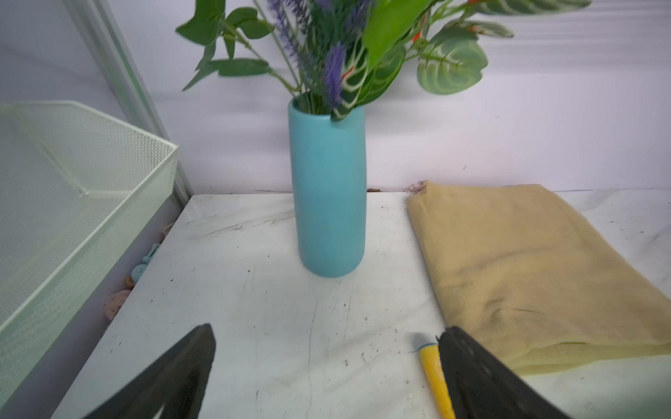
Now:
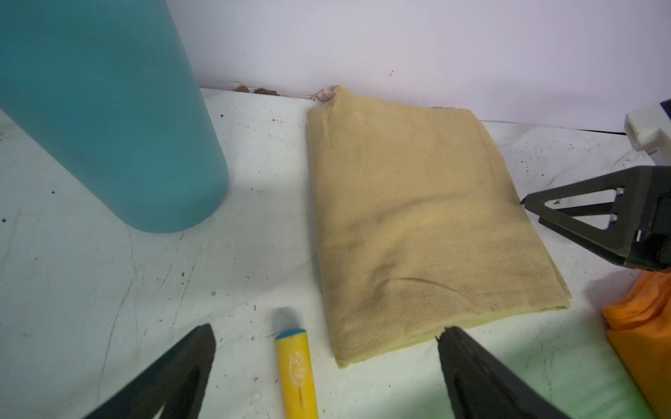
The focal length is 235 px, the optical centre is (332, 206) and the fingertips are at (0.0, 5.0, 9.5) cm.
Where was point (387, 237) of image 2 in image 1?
[491, 279]
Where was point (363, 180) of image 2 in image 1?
[460, 240]
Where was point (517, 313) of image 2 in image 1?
[644, 347]
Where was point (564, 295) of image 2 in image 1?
out of view
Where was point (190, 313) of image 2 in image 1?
[354, 330]
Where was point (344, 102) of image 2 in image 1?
[433, 190]
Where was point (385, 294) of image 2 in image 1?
[500, 318]
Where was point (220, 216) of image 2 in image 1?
[360, 269]
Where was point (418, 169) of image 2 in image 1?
[504, 230]
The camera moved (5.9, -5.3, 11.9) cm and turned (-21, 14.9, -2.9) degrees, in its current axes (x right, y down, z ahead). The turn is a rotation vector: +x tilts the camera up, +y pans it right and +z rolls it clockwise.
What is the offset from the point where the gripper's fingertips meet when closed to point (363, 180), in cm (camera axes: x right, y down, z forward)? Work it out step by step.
In image 1: (460, 240)
Lens distortion: small
Corrected for the turn = (460, 240) rotated by (21, -14.9, 2.9) degrees = (390, 158)
Shift in x = 390 − 363 = 27 px
Pixels from centre = 390 − 332 = 58 px
Depth = (focal length × move right − pixels from centre × move ahead) / shift = (235 × 5.9 − 58 × 11.9) / 27 = (1386.5 − 690.2) / 27 = 696.3 / 27 = 25.8 cm
Right of the camera ≈ 3.5 cm
Down from the camera ≈ -2.7 cm
From the fingertips = (right, down, depth) − fingertips = (3.5, -2.7, 25.8) − (0.0, 5.0, 9.5) = (3.5, -7.7, 16.3) cm
Is that point where the fingertips would close? no
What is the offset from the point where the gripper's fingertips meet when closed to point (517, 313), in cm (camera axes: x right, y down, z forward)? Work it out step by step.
In image 1: (644, 347)
Lens distortion: small
Corrected for the turn = (644, 347) rotated by (21, -14.9, 2.9) degrees = (491, 239)
Shift in y = 239 − 313 = -74 px
Pixels from centre = 239 − 206 = 33 px
Depth = (focal length × move down − pixels from centre × move ahead) / shift = (235 × (-5.3) − 33 × 11.9) / (-74) = (-1245.5 − 392.7) / (-74) = -1638.2 / (-74) = 22.1 cm
Right of the camera ≈ 17.4 cm
Down from the camera ≈ 9.5 cm
From the fingertips = (right, down, depth) − fingertips = (17.4, 9.5, 22.1) − (0.0, 5.0, 9.5) = (17.4, 4.5, 12.6) cm
Is that point where the fingertips would close? no
